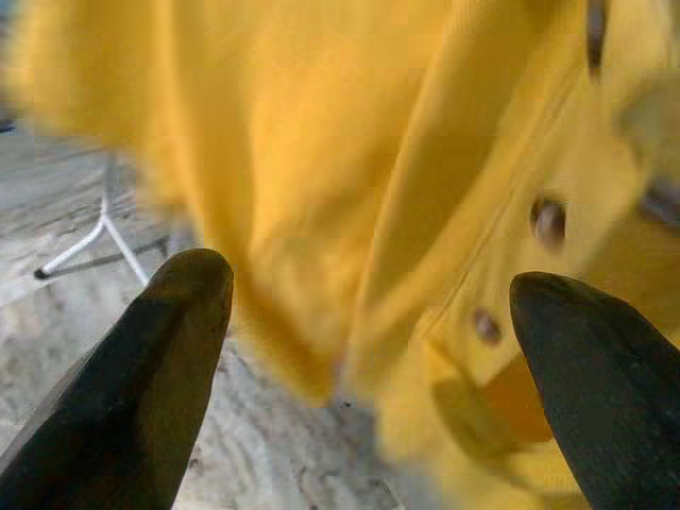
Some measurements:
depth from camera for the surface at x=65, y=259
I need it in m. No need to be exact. Roughly 0.97 m from the viewpoint.
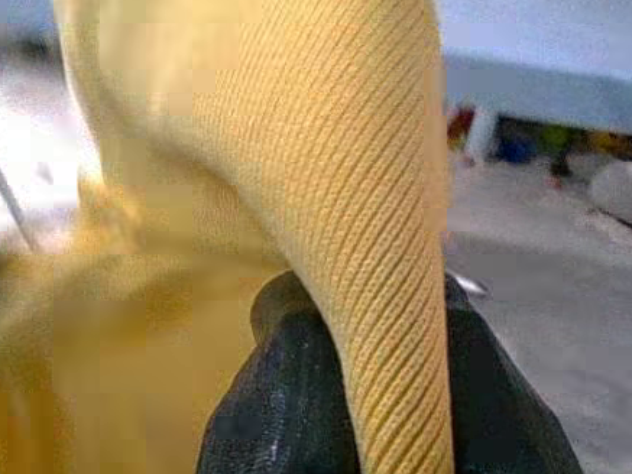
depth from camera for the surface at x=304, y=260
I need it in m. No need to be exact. Roughly 0.06 m from the viewpoint.
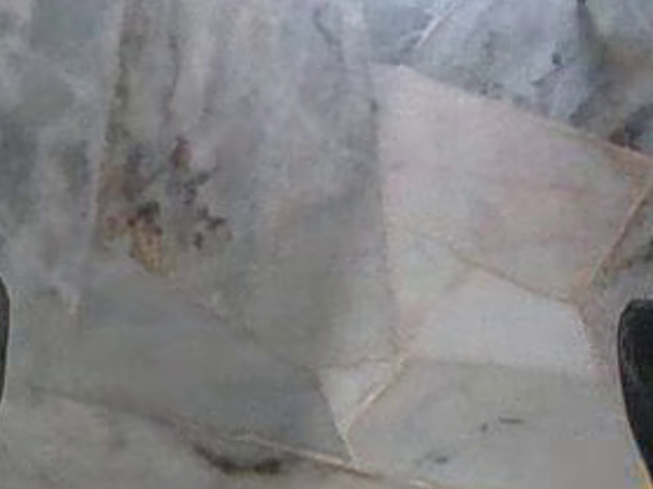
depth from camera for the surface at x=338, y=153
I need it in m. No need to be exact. Roughly 1.04 m from the viewpoint.
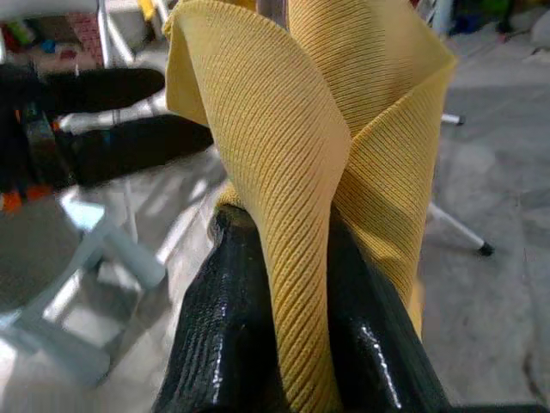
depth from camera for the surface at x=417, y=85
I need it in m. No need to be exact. Roughly 0.10 m from the viewpoint.
